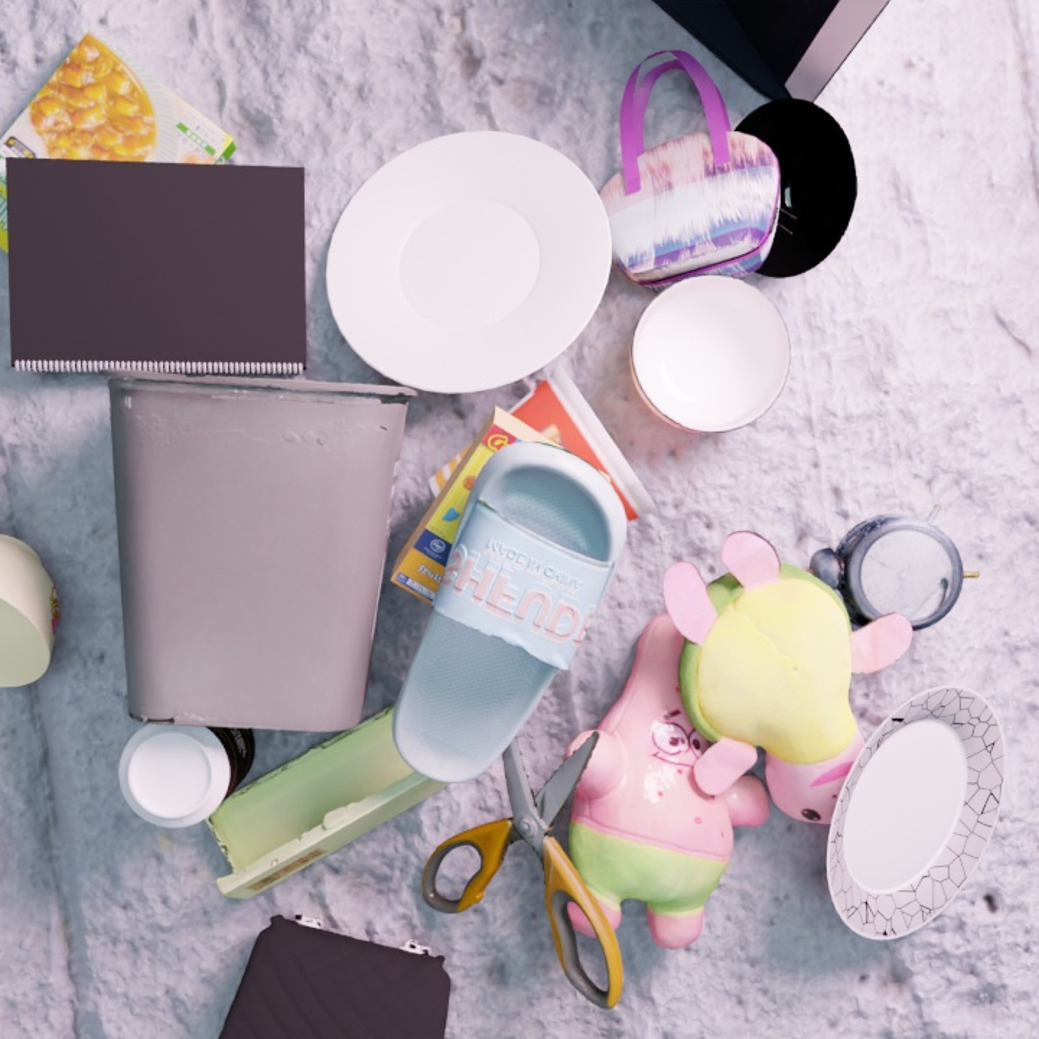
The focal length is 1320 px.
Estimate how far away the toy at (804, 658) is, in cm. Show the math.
Edges: (806, 571), (703, 794)
True size ~ 17.2 cm
Apparent size = sqrt((806 - 703)**2 + (794 - 571)**2) = 246 px
Depth = focal length * true size / apparent size = 1320 * 17.2 / 246 = 92.3 cm
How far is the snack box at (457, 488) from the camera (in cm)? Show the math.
Edges: (530, 425), (395, 584)
True size ~ 13.6 cm
Apparent size = sqrt((530 - 395)**2 + (584 - 425)**2) = 209 px
Depth = focal length * true size / apparent size = 1320 * 13.6 / 209 = 85.9 cm
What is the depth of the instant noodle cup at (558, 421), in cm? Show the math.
Edges: (429, 481), (642, 481)
True size ~ 14.9 cm
Apparent size = 642 - 429 = 213 px
Depth = focal length * true size / apparent size = 1320 * 14.9 / 213 = 92.3 cm
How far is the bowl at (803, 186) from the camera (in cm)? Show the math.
Edges: (780, 98), (806, 272)
True size ~ 12.7 cm
Apparent size = sqrt((806 - 780)**2 + (272 - 98)**2) = 176 px
Depth = focal length * true size / apparent size = 1320 * 12.7 / 176 = 95.2 cm
